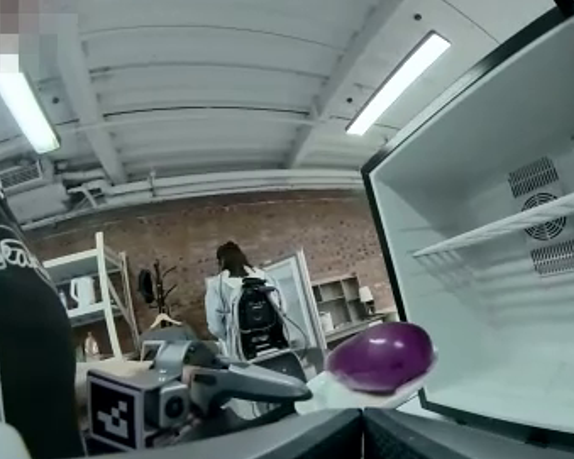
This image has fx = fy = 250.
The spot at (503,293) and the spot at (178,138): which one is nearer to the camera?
spot at (503,293)
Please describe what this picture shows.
A robotic gripper and a glossy purple object appear beside a refrigerator-like compartment, with a person wearing a backpack standing before a brick wall in the background.
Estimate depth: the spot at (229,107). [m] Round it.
2.5
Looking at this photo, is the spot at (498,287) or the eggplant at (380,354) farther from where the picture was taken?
spot at (498,287)
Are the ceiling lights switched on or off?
The ceiling lights are switched on.
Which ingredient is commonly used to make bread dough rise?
Yeast
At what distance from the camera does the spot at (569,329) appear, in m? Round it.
0.2
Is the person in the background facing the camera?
No, the person has their back turned to the camera.
